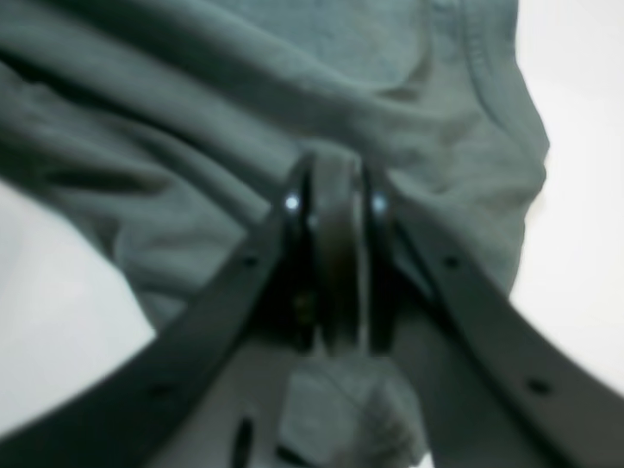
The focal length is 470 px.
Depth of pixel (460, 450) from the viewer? About 72 mm
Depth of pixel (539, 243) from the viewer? About 224 mm
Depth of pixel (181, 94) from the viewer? About 177 mm
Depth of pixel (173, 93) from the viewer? About 176 mm
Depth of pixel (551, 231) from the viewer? About 227 mm
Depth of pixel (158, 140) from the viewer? About 176 mm
